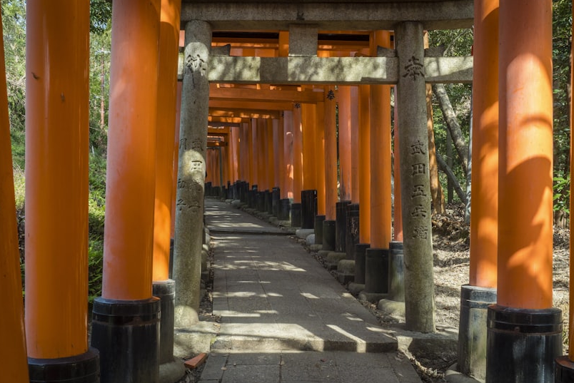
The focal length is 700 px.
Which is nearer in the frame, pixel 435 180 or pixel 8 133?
pixel 8 133

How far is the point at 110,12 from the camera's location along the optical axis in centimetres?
1255

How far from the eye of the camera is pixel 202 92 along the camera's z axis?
23.8 ft

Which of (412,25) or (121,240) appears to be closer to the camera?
(121,240)

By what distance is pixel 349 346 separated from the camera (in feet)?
21.8

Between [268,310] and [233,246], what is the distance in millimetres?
6169

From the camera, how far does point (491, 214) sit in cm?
571

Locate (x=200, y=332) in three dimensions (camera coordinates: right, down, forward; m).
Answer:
(-0.85, 1.38, 6.92)

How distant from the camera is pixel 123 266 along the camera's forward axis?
4.49m

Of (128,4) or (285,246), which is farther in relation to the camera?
(285,246)

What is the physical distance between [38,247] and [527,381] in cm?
303

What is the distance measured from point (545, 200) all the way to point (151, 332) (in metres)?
2.68

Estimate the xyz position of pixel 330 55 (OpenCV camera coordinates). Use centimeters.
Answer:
(79, -246, 1273)

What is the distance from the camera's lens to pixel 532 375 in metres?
4.38

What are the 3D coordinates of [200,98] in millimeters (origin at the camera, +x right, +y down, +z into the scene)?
(-890, -953, 7260)

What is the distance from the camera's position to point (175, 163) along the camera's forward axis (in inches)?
317

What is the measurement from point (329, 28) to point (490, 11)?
227cm

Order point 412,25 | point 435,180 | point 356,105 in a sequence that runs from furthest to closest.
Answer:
point 435,180 > point 356,105 > point 412,25

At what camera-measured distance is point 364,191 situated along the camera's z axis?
1037 centimetres

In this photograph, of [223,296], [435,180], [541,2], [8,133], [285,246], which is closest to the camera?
[8,133]

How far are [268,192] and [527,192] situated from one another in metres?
18.8

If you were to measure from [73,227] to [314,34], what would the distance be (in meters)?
4.57

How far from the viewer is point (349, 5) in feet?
23.8
